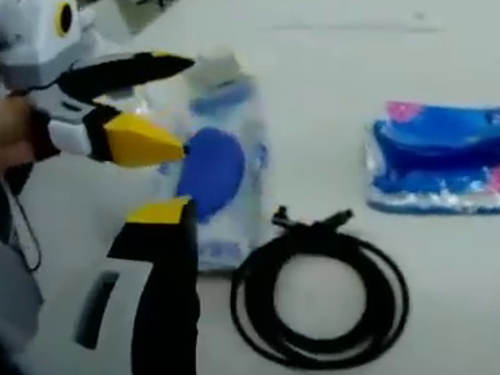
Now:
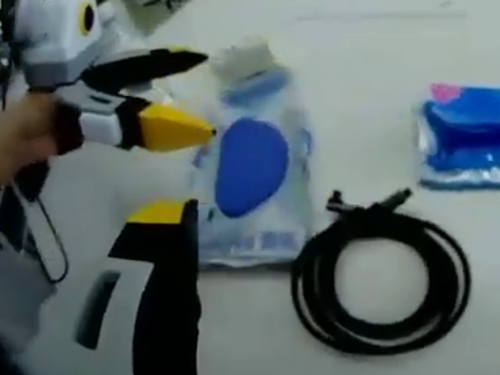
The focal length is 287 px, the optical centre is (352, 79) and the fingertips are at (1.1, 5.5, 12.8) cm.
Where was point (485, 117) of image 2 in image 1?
[441, 139]
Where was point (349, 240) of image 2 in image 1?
[292, 254]
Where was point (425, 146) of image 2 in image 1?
[372, 167]
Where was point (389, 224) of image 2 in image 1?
[329, 242]
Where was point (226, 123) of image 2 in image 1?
[192, 131]
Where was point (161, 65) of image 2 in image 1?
[142, 70]
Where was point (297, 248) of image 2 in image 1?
[241, 258]
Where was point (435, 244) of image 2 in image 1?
[373, 265]
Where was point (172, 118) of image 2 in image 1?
[139, 130]
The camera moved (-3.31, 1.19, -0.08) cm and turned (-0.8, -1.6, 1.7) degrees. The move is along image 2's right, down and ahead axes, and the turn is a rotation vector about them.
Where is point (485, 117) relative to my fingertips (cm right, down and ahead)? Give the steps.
In image 1: (441, 139)
Lens distortion: too large to triangulate
Estimated depth ≈ 22.5 cm
Right of the camera ≈ 11.4 cm
Down from the camera ≈ 3.2 cm
Offset = (right, down, depth) - fingertips = (11.4, 3.2, 22.5) - (1.1, 5.5, 12.8) = (10.3, -2.3, 9.7) cm
Would the fingertips close on that exact spot? no
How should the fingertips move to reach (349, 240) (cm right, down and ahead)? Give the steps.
In image 1: (292, 254)
Lens distortion: too large to triangulate
Estimated depth ≈ 18.0 cm
Right of the camera ≈ -0.2 cm
Down from the camera ≈ 11.3 cm
Offset = (right, down, depth) - fingertips = (-0.2, 11.3, 18.0) - (1.1, 5.5, 12.8) = (-1.3, 5.8, 5.2) cm
Would the fingertips close on that exact spot? no
